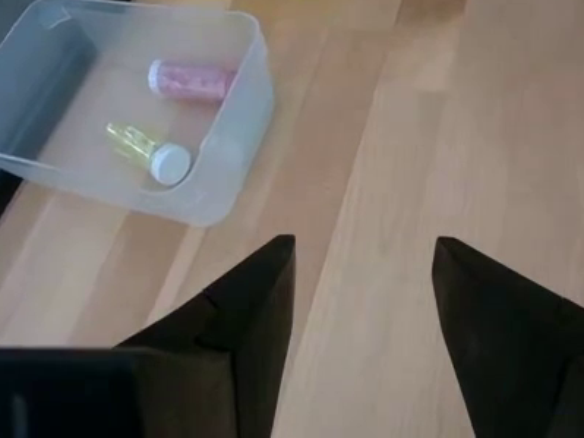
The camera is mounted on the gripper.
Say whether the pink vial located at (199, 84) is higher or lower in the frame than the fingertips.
higher

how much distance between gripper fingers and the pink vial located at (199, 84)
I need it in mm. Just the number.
262

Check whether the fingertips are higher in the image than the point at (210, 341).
yes

